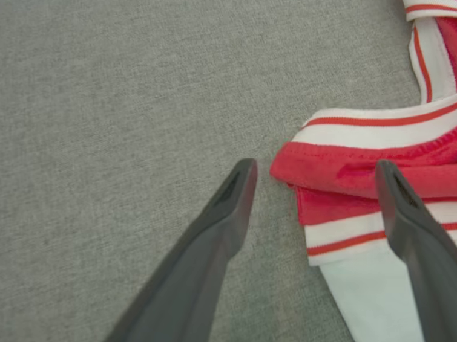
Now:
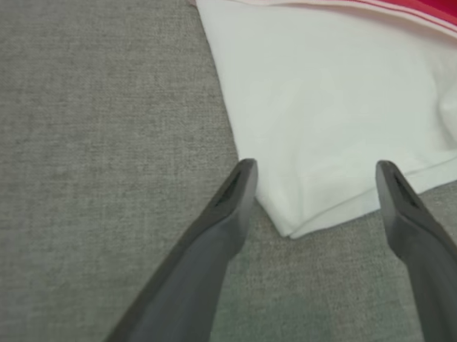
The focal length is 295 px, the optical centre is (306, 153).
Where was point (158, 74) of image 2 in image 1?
[94, 322]
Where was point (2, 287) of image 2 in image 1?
out of view
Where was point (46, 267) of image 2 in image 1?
out of view
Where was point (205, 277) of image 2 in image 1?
on the gripper
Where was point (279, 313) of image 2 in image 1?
out of view
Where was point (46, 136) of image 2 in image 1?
out of view
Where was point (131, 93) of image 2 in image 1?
out of view
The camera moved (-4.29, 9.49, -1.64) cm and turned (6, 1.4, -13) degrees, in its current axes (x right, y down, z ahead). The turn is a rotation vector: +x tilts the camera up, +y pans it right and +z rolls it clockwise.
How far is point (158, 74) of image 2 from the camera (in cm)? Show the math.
Same point in image 1: (94, 322)
Lens distortion: too large to triangulate
Depth by eye ≈ 12.6 cm
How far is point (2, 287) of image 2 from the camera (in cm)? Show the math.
Same point in image 1: out of view, so can't triangulate
Depth by eye ≈ 8.6 cm
